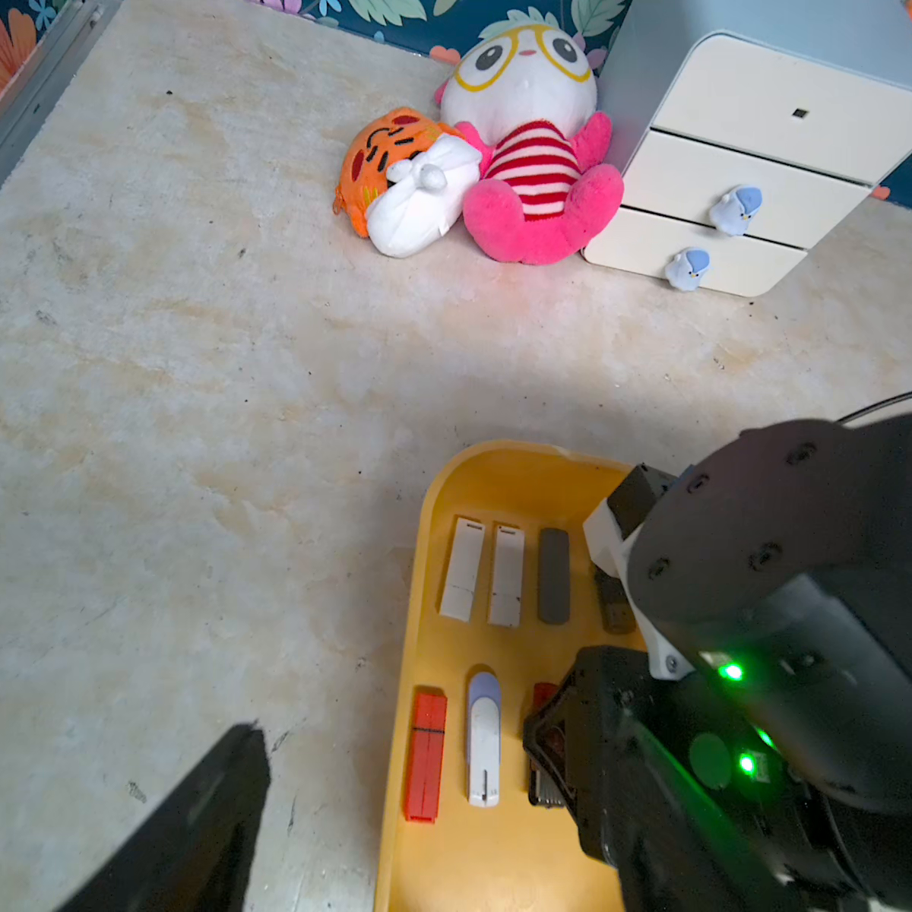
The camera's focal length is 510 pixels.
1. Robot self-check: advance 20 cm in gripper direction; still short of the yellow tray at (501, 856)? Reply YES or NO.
NO
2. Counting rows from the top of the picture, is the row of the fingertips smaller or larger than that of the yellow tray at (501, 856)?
smaller
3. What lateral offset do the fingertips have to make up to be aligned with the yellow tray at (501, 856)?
right 27 mm
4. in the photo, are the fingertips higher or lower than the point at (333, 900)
higher
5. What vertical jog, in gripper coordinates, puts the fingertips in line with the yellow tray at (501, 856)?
down 198 mm
